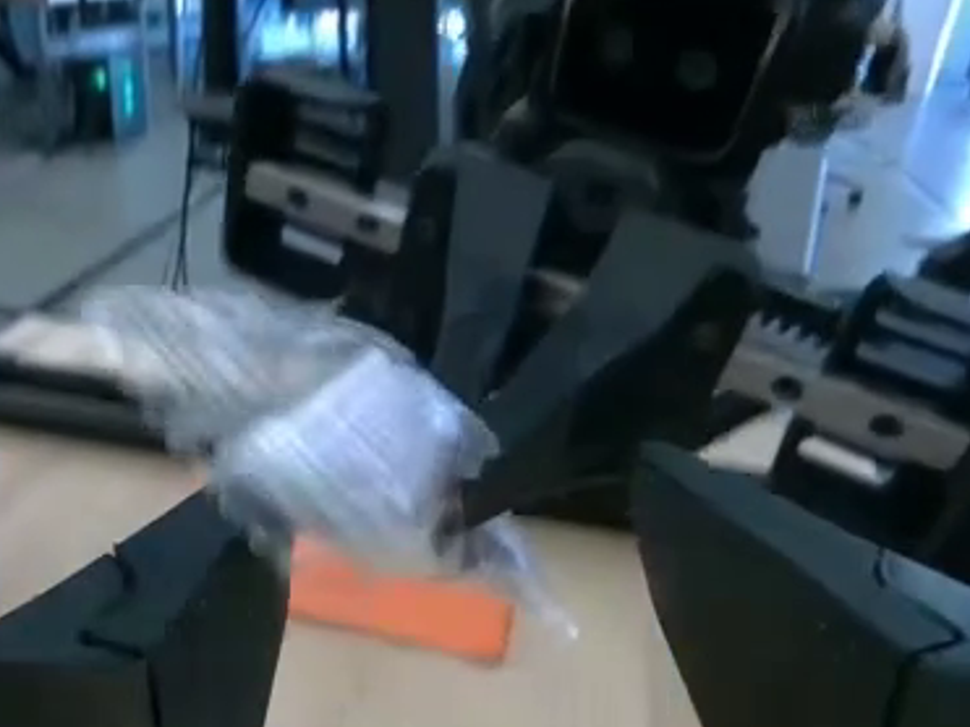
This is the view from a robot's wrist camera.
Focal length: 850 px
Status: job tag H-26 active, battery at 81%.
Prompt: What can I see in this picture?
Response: I can see dark robot grippers, a blurry clear plastic package, a flat orange object and a light wooden-looking table, with a floor behind.

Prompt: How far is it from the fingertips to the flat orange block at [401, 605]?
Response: The flat orange block at [401, 605] is 39.7 cm away.

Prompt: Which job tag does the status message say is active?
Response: Job tag H-26

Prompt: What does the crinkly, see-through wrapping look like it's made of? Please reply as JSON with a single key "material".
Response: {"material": "clear plastic"}

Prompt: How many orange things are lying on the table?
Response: There is one orange thing on the table.

